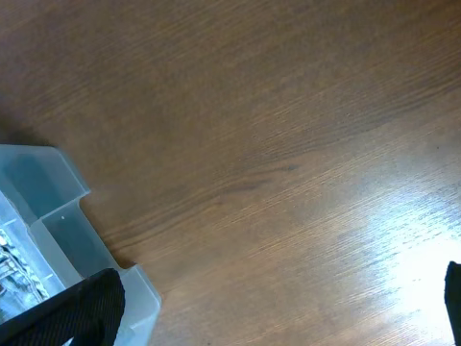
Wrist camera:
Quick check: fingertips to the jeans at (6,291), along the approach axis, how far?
about 13.7 cm
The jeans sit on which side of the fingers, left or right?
left
